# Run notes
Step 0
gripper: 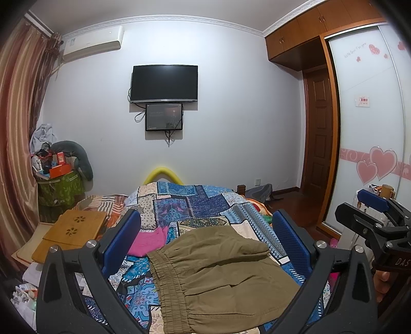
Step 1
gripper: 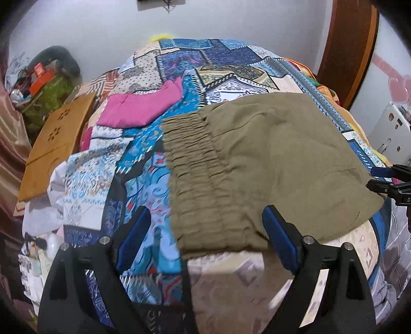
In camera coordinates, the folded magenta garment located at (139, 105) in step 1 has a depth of 39 cm.
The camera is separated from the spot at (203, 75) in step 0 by 162 cm.
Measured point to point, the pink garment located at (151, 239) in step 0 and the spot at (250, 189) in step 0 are 156 cm apart.
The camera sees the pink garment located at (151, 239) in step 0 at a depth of 58 cm.
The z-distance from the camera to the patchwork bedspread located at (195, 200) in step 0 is 93 cm.
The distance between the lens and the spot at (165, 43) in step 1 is 56 cm.
